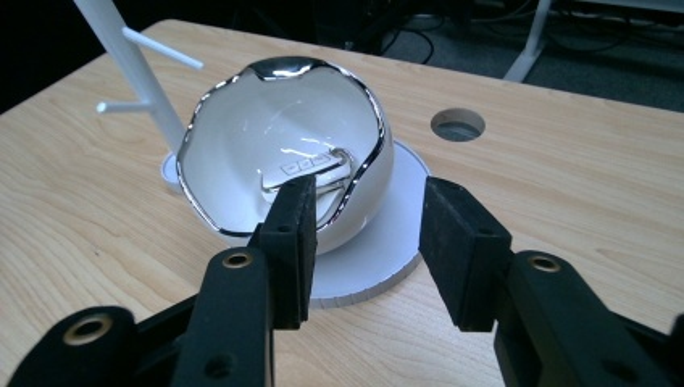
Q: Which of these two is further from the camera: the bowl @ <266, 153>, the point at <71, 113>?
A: the point at <71, 113>
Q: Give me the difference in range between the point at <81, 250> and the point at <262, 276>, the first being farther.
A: approximately 23.2 centimeters
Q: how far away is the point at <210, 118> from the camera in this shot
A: approximately 24.1 centimeters
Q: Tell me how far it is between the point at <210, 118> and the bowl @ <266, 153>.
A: approximately 4.9 centimeters
